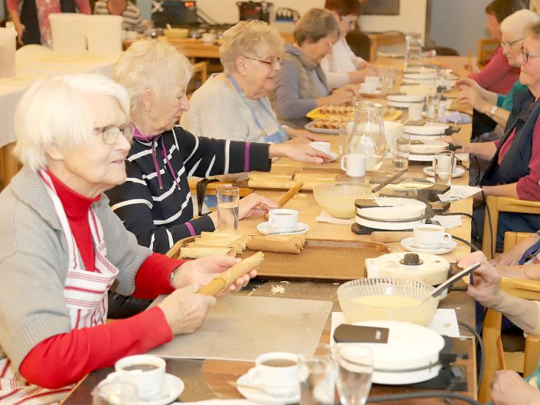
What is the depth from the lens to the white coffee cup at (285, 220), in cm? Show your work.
Opposite edges: (267, 220), (298, 220)
Actual span across the view ~ 8.7 cm
Apparent span = 298 - 267 = 31 px
Focal length ~ 770 px
Distance = focal length * actual span / apparent span = 770 * 8.7 / 31 = 216.1 cm
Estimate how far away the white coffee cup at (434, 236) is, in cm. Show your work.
Opposite edges: (412, 236), (451, 236)
Actual span across the view ~ 10.0 cm
Apparent span = 451 - 412 = 39 px
Distance = focal length * actual span / apparent span = 770 * 10.0 / 39 = 197.4 cm
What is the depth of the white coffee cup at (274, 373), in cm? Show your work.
Opposite edges: (254, 374), (299, 374)
Actual span across the view ~ 7.3 cm
Apparent span = 299 - 254 = 45 px
Distance = focal length * actual span / apparent span = 770 * 7.3 / 45 = 124.9 cm
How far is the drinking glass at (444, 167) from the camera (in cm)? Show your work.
Opposite edges: (445, 150), (442, 184)
Actual span across the view ~ 12.0 cm
Apparent span = sqrt((445 - 442)**2 + (184 - 150)**2) = 34 px
Distance = focal length * actual span / apparent span = 770 * 12.0 / 34 = 271.8 cm
